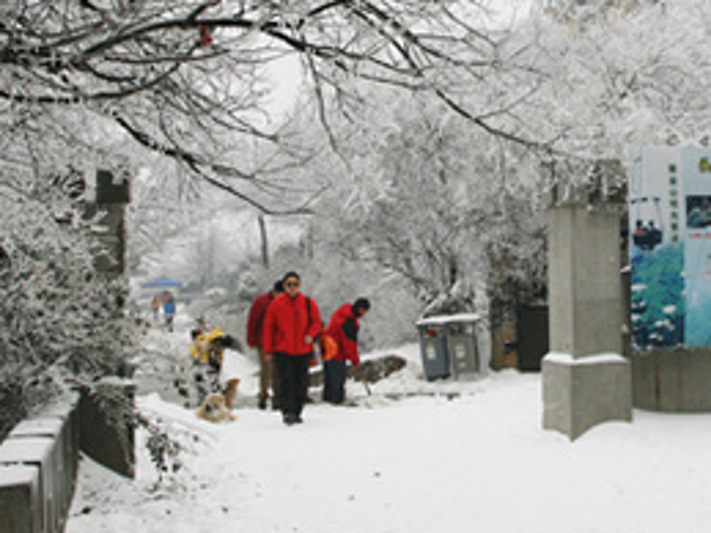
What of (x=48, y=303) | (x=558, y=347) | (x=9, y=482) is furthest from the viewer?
(x=558, y=347)

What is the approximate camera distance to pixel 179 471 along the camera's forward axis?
10622mm

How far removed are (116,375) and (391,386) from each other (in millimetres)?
11532

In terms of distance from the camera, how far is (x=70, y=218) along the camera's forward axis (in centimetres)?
939

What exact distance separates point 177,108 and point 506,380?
1589 centimetres

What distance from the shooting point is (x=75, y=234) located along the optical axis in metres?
8.53

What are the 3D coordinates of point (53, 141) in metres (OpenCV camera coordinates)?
(-1.40, -0.59, 5.95)

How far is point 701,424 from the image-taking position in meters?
12.0

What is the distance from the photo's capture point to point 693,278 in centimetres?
1241

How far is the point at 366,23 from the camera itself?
190 inches

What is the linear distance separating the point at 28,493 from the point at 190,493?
4.07 m

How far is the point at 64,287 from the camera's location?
8918 millimetres

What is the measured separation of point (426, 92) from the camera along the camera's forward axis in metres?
5.49

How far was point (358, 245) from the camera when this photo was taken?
89.2ft

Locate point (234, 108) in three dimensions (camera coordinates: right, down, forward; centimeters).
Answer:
(-55, -73, 574)

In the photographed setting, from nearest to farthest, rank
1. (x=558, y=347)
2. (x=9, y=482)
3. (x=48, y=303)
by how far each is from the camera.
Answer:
(x=9, y=482) → (x=48, y=303) → (x=558, y=347)

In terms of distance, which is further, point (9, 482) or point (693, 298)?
point (693, 298)

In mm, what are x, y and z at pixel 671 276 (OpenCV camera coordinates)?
(3198, 104, 12374)

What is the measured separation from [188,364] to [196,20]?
658 cm

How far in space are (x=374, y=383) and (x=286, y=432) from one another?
7840 millimetres

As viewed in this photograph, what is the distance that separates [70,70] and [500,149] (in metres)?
17.5

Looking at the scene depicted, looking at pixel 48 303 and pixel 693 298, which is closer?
pixel 48 303
